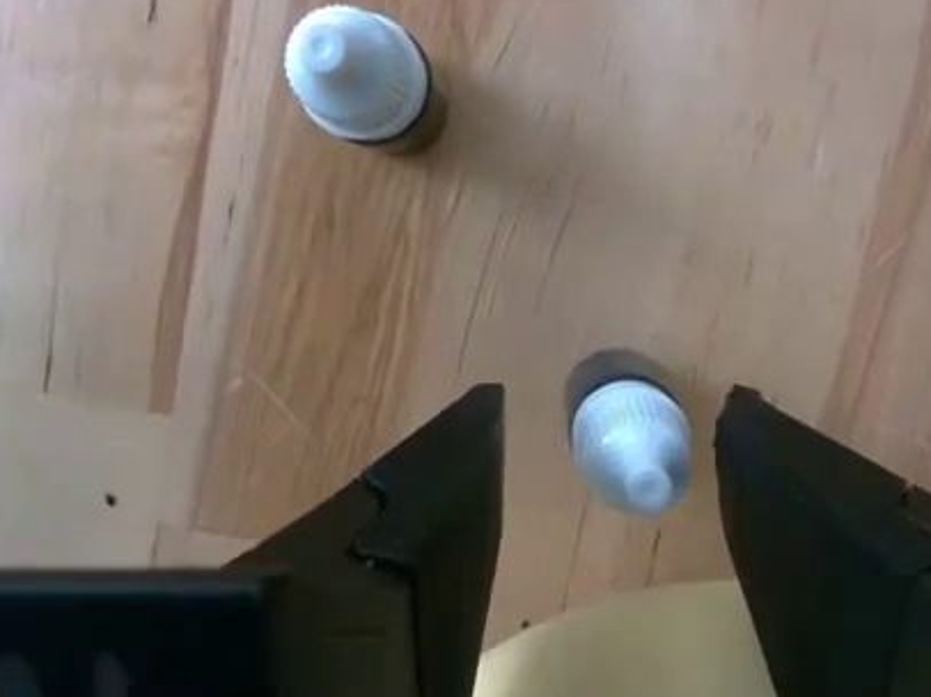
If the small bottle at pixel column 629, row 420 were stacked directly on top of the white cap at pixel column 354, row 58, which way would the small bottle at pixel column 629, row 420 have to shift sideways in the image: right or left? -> left
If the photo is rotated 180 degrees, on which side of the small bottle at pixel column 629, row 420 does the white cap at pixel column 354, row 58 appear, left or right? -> right
